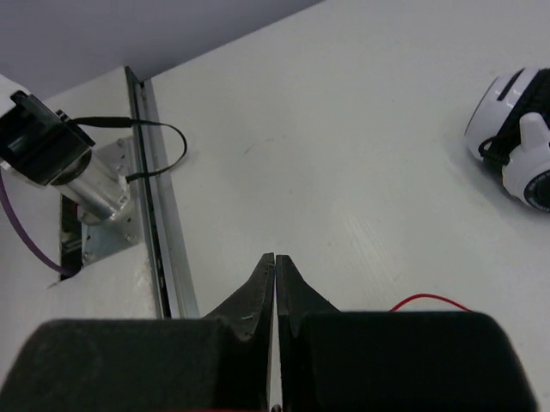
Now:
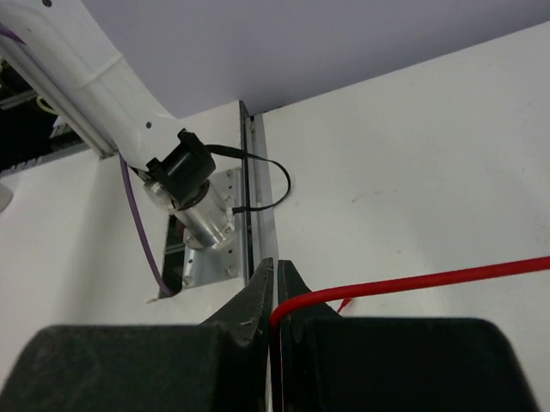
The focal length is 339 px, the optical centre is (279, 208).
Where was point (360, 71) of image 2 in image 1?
[246, 25]
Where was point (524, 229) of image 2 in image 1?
[395, 153]
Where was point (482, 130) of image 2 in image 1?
[357, 69]
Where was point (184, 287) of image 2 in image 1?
[84, 265]
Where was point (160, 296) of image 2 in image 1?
[60, 279]
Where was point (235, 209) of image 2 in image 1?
[129, 177]
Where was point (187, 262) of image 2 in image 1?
[85, 239]
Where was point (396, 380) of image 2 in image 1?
on the gripper
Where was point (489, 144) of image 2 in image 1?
[364, 82]
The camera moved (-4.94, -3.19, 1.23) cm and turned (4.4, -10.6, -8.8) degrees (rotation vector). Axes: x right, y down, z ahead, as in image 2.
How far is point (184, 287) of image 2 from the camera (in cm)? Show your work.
In image 1: (84, 265)
Lens distortion: small
Without the rotation = (84, 265) rotated by (-4.4, 10.6, 8.8) degrees = (151, 262)
Disparity in x = 151 - 184 = -33 px
Pixels from centre = 151 - 279 = -128 px
Depth = (focal length * move right - pixels from centre * move ahead) / disparity = (339 * (-4.94) - (-128) * 1.23) / (-33) = (-1674.66 - (-157.44)) / (-33) = -1517.22 / (-33) = 46.0 cm
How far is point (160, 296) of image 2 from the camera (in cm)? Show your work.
In image 1: (60, 279)
Lens distortion: small
Without the rotation = (60, 279) rotated by (-4.4, 10.6, 8.8) degrees = (128, 271)
Disparity in x = 128 - 160 = -32 px
Pixels from centre = 128 - 279 = -151 px
Depth = (focal length * move right - pixels from centre * move ahead) / disparity = (339 * (-4.94) - (-151) * 1.23) / (-32) = (-1674.66 - (-185.73)) / (-32) = -1488.93 / (-32) = 46.5 cm
